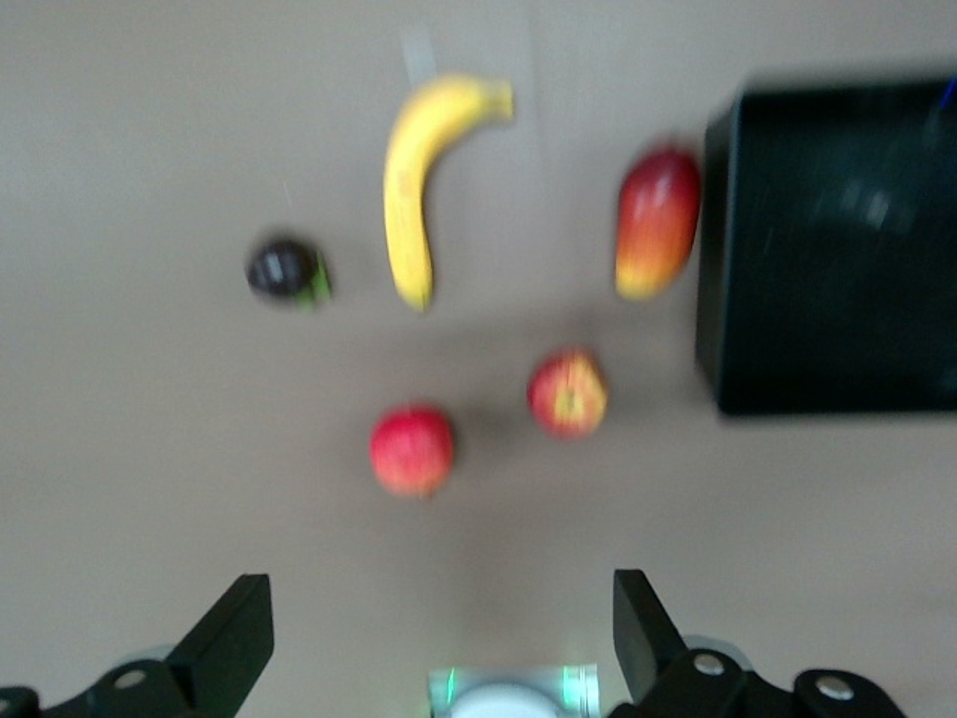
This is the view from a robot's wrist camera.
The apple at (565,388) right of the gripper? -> Yes
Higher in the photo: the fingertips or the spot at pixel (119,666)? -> The fingertips
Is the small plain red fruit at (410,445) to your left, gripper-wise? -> Yes
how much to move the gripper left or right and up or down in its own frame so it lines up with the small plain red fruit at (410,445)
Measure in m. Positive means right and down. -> [-0.054, 0.038]
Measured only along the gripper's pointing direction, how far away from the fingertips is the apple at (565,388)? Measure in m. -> 0.326
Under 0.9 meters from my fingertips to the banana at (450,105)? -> Yes
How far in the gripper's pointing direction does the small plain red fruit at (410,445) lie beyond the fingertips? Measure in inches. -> 13.6
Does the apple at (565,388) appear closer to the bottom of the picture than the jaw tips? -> No
